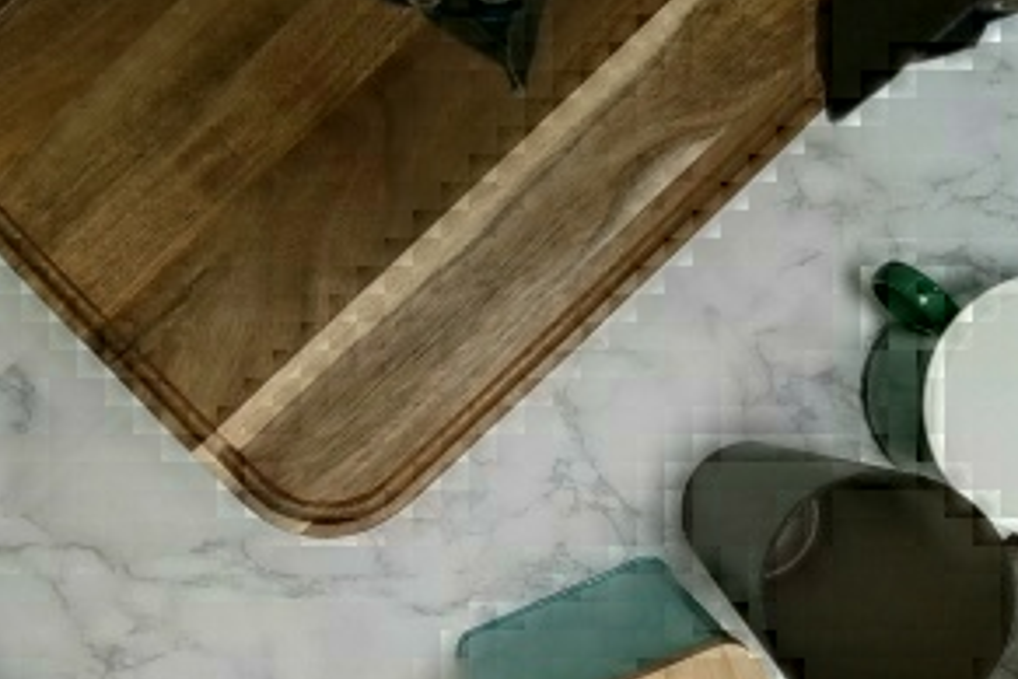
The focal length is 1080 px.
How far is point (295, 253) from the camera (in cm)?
51.8
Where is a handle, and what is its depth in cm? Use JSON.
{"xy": [911, 295], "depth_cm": 47.8}
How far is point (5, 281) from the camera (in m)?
0.53
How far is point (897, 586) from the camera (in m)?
0.44
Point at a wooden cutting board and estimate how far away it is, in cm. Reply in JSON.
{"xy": [327, 232], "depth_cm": 51.8}
